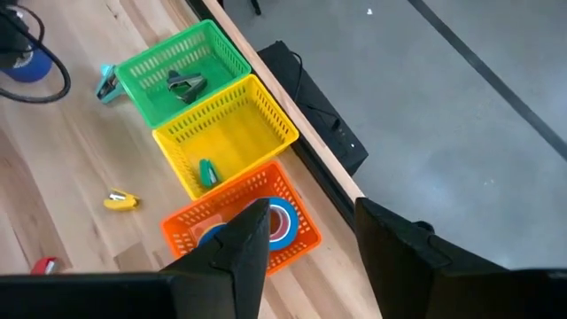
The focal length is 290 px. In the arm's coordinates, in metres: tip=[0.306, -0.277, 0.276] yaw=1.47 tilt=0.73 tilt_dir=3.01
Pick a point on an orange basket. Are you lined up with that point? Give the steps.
Orange basket: pixel (262, 182)
Going straight down, the gripper lands at: (293, 251)
Gap right in the picture ≈ -0.040 m
Gap up in the picture ≈ 0.089 m
Picture right, in the arm's axes = (cos(yaw), sin(yaw)) = (cos(1.47), sin(1.47)) = (0.101, 0.995)
Picture up, in the arm's axes = (-sin(yaw), cos(yaw)) = (-0.995, 0.101)
Move = gap right · picture right + gap up · picture up = -0.040 · (0.101, 0.995) + 0.089 · (-0.995, 0.101) = (-0.093, -0.031) m
Target = tip + move = (0.306, -0.277) + (-0.093, -0.031) = (0.213, -0.308) m
Distance to move = √((-0.093)² + (-0.031)²) = 0.098 m
Lined up (within 0.02 m)? 0.098 ≥ 0.02, so no
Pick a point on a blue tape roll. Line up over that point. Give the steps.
Blue tape roll: pixel (280, 206)
Going straight down, the gripper lands at: (293, 251)
Gap right in the picture ≈ -0.015 m
Gap up in the picture ≈ 0.051 m
Picture right, in the arm's axes = (cos(yaw), sin(yaw)) = (cos(1.47), sin(1.47)) = (0.101, 0.995)
Picture up, in the arm's axes = (-sin(yaw), cos(yaw)) = (-0.995, 0.101)
Move = gap right · picture right + gap up · picture up = -0.015 · (0.101, 0.995) + 0.051 · (-0.995, 0.101) = (-0.052, -0.010) m
Target = tip + move = (0.306, -0.277) + (-0.052, -0.010) = (0.254, -0.287) m
Distance to move = √((-0.052)² + (-0.010)²) = 0.053 m
Lined up before moving (within 0.02 m)? 0.053 ≥ 0.02, so no
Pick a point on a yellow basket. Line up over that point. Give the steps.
Yellow basket: pixel (235, 131)
Going straight down, the gripper lands at: (293, 251)
Gap right in the picture ≈ -0.084 m
Gap up in the picture ≈ 0.170 m
Picture right, in the arm's axes = (cos(yaw), sin(yaw)) = (cos(1.47), sin(1.47)) = (0.101, 0.995)
Picture up, in the arm's axes = (-sin(yaw), cos(yaw)) = (-0.995, 0.101)
Move = gap right · picture right + gap up · picture up = -0.084 · (0.101, 0.995) + 0.170 · (-0.995, 0.101) = (-0.178, -0.066) m
Target = tip + move = (0.306, -0.277) + (-0.178, -0.066) = (0.128, -0.343) m
Distance to move = √((-0.178)² + (-0.066)²) = 0.190 m
Lined up before moving (within 0.02 m)? 0.190 ≥ 0.02, so no
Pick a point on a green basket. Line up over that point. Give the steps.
Green basket: pixel (198, 51)
Going straight down, the gripper lands at: (293, 251)
Gap right in the picture ≈ -0.146 m
Gap up in the picture ≈ 0.295 m
Picture right, in the arm's axes = (cos(yaw), sin(yaw)) = (cos(1.47), sin(1.47)) = (0.101, 0.995)
Picture up, in the arm's axes = (-sin(yaw), cos(yaw)) = (-0.995, 0.101)
Move = gap right · picture right + gap up · picture up = -0.146 · (0.101, 0.995) + 0.295 · (-0.995, 0.101) = (-0.308, -0.115) m
Target = tip + move = (0.306, -0.277) + (-0.308, -0.115) = (-0.002, -0.392) m
Distance to move = √((-0.308)² + (-0.115)²) = 0.329 m
Lined up before moving (within 0.02 m)? 0.329 ≥ 0.02, so no
